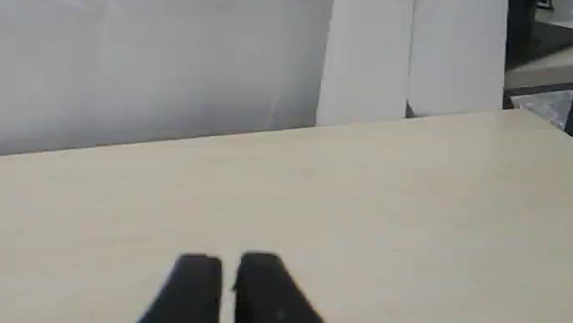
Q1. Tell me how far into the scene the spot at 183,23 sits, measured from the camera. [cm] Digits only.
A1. 71.9

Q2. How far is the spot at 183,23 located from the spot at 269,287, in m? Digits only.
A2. 0.642

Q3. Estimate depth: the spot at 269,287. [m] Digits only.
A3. 0.103

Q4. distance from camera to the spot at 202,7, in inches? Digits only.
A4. 28.3

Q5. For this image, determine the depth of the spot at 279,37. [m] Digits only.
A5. 0.761

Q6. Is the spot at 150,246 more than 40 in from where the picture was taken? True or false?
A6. False.

